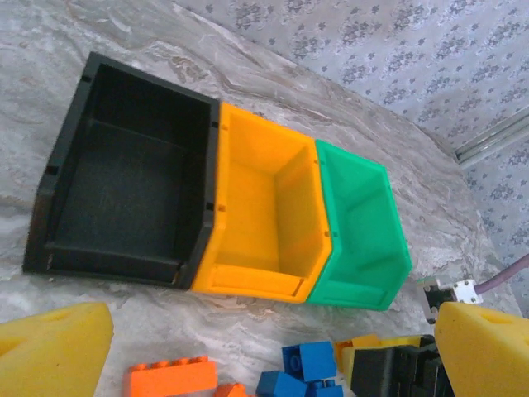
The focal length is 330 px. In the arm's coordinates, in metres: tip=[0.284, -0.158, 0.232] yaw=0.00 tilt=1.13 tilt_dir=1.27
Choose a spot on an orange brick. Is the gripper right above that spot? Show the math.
Orange brick: pixel (184, 375)
Spot straight below the gripper: (132, 375)
Gap right in the image ≈ 0.038 m
Gap up in the image ≈ 0.002 m
Image right, in the arm's axes = (cos(yaw), sin(yaw)) = (cos(0.00), sin(0.00)) = (1.000, 0.000)
Image up, in the arm's axes = (-sin(yaw), cos(yaw)) = (0.000, 1.000)
Move = gap right × image right + gap up × image up = 0.038 × (1.000, 0.000) + 0.002 × (0.000, 1.000) = (0.038, 0.002) m
Goal = tip + move = (0.284, -0.158) + (0.038, 0.002) = (0.322, -0.156) m
Distance to move = √(0.038² + 0.002²) = 0.038 m
Lined up (within 0.02 m)? 0.038 ≥ 0.02, so no
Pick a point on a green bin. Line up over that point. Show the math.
Green bin: pixel (368, 266)
Spot straight below the gripper: (132, 375)
Gap right in the image ≈ 0.260 m
Gap up in the image ≈ 0.138 m
Image right, in the arm's axes = (cos(yaw), sin(yaw)) = (cos(0.00), sin(0.00)) = (1.000, 0.000)
Image up, in the arm's axes = (-sin(yaw), cos(yaw)) = (0.000, 1.000)
Move = gap right × image right + gap up × image up = 0.260 × (1.000, 0.000) + 0.138 × (0.000, 1.000) = (0.260, 0.138) m
Goal = tip + move = (0.284, -0.158) + (0.260, 0.138) = (0.544, -0.020) m
Distance to move = √(0.260² + 0.138²) = 0.294 m
Lined up to begin with (within 0.02 m)? 0.294 ≥ 0.02, so no
